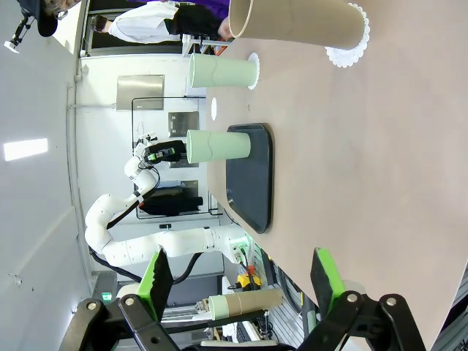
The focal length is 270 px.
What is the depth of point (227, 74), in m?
0.594
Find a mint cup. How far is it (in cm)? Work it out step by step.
Pixel: (207, 145)
Endpoints: (186, 146), (250, 146)
Span in pixels = 250 − 186 = 64 px
Actual span ≈ 16.3 cm
Distance from the camera = focal length × actual span ÷ span in pixels = 270 × 16.3 ÷ 64 = 68.8 cm
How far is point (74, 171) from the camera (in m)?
3.769
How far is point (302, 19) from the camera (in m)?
0.241
